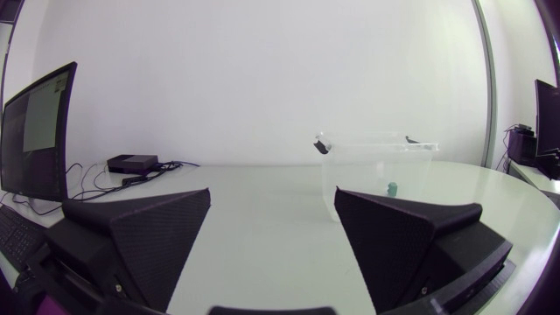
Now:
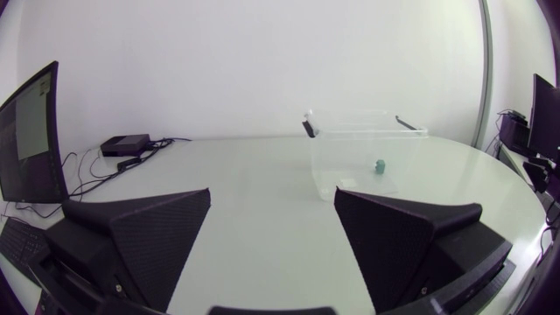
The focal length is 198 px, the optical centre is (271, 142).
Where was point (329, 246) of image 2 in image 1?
[342, 266]
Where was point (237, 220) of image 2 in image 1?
[243, 240]
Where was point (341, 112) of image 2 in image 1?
[351, 134]
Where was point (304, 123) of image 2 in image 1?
[316, 144]
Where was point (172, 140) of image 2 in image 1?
[181, 164]
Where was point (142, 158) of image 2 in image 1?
[148, 177]
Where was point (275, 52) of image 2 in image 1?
[285, 80]
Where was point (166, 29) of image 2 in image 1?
[181, 53]
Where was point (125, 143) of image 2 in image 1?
[132, 160]
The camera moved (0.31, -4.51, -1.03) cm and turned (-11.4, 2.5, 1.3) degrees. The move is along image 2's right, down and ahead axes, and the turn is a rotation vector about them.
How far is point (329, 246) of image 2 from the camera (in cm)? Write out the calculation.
In image 1: (342, 266)
Lens distortion: too large to triangulate
Estimated depth ≈ 31.6 cm
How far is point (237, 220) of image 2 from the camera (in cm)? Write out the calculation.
In image 1: (243, 240)
Lens distortion: too large to triangulate
Estimated depth ≈ 38.8 cm
